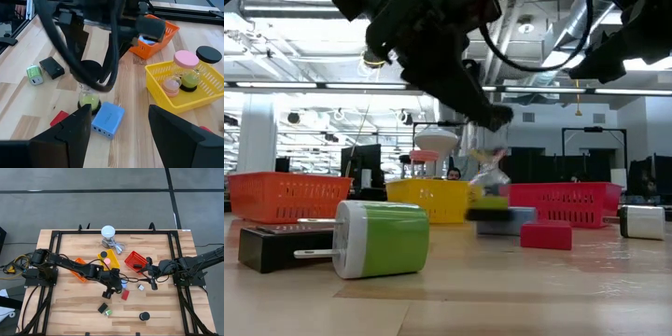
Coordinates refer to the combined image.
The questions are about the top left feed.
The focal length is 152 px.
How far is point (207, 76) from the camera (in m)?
0.34
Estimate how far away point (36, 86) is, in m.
0.34
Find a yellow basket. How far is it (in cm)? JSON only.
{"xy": [218, 88], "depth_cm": 32.4}
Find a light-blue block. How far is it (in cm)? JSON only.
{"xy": [108, 118], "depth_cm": 27.3}
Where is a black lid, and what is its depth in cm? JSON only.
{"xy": [209, 54], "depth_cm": 29.3}
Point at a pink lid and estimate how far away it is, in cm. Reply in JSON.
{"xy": [186, 59], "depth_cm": 27.8}
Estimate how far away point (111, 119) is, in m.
0.27
